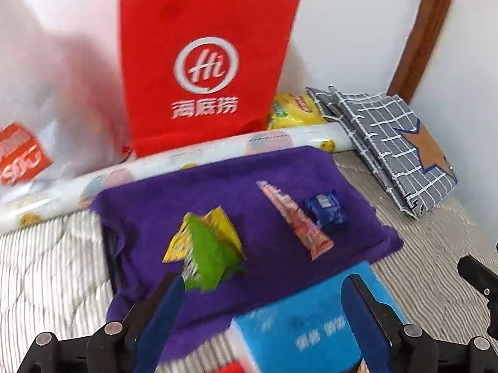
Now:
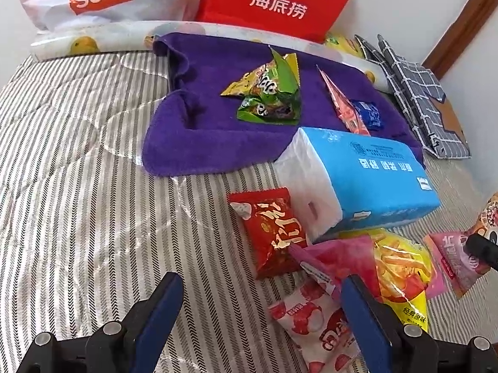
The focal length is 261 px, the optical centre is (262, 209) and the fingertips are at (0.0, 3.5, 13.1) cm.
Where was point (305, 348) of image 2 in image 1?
out of view
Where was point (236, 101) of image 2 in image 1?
[179, 264]
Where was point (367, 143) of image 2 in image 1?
[309, 304]
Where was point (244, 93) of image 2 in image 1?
[183, 259]
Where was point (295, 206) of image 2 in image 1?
out of view
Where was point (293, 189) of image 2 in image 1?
[244, 367]
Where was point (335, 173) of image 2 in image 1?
[269, 370]
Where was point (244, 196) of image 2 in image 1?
out of view
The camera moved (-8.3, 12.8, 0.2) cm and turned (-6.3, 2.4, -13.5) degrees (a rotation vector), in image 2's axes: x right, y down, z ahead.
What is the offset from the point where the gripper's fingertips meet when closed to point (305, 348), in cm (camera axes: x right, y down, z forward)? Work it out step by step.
In image 1: out of view, so can't triangulate
Depth: about 15.7 cm
Right of the camera: about 2.9 cm
Down from the camera: about 9.4 cm
From the fingertips = (right, down, depth) - fingertips = (2.9, 9.4, 15.7) - (0.0, 3.5, 13.1) = (2.9, 5.9, 2.6) cm
Between the fingers? no
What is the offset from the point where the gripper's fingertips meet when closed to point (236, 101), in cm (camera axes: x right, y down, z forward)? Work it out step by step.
In image 1: (179, 264)
Lens distortion: too large to triangulate
Depth: about 27.7 cm
Right of the camera: about -3.0 cm
Down from the camera: about -12.3 cm
From the fingertips = (right, down, depth) - fingertips = (-3.0, -12.3, 27.7) - (0.0, 3.5, 13.1) = (-3.0, -15.8, 14.6) cm
Between the fingers? no
